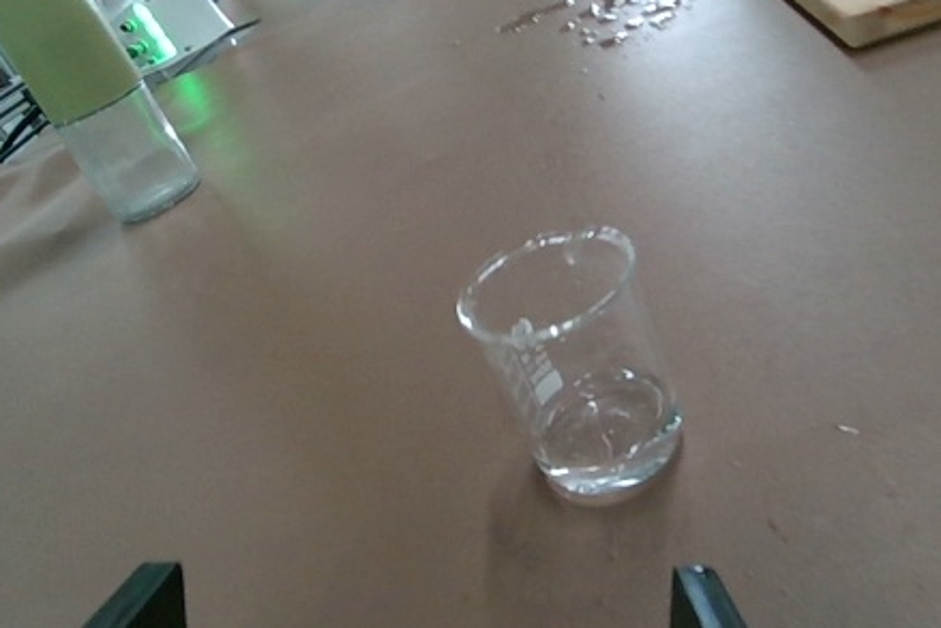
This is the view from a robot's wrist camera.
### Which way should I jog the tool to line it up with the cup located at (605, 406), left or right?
right

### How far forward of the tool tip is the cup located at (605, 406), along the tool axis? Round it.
~0.06 meters

